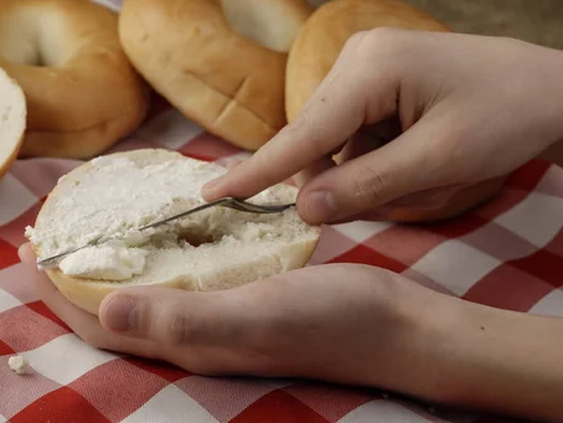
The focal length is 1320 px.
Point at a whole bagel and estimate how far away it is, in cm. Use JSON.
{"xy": [324, 57], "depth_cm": 56.3}
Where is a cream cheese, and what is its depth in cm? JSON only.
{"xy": [106, 262], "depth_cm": 42.5}
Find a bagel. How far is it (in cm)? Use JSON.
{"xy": [170, 243], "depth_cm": 44.9}
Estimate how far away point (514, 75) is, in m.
0.473
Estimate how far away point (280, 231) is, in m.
0.456
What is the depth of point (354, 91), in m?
0.464
